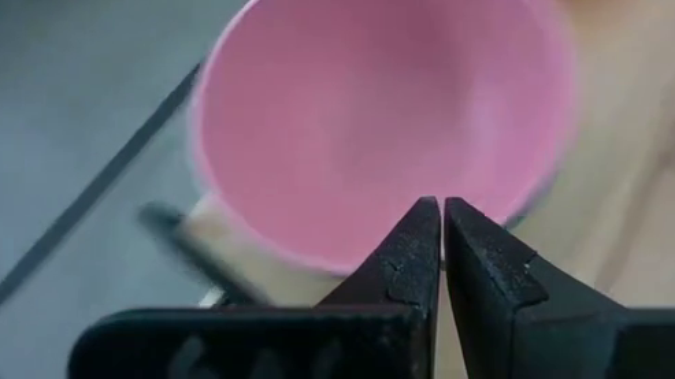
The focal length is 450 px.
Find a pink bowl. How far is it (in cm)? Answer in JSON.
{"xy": [384, 97], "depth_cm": 23.9}
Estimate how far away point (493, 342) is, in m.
0.067
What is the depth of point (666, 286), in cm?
33.3
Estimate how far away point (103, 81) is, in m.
1.718
